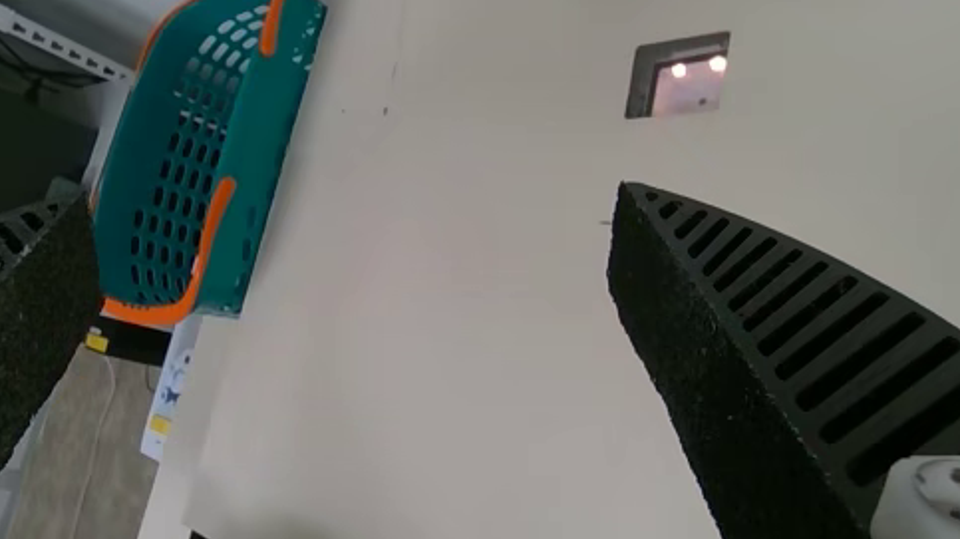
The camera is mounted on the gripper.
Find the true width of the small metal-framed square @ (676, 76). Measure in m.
0.059

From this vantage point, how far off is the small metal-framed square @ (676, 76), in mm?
476

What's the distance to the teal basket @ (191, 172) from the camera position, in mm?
937

